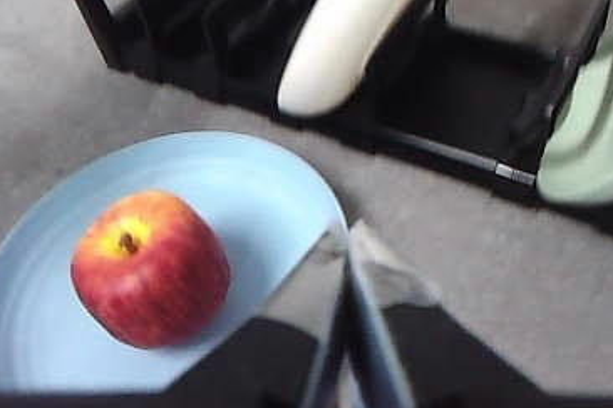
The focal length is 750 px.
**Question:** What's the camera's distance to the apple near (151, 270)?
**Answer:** Somewhere near 33.7 centimetres.

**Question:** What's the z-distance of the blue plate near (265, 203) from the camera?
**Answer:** Its depth is about 43.7 centimetres.

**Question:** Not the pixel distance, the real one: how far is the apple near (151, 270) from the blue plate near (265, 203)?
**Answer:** I'd say 10.8 centimetres.

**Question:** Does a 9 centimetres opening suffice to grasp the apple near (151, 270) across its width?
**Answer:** yes

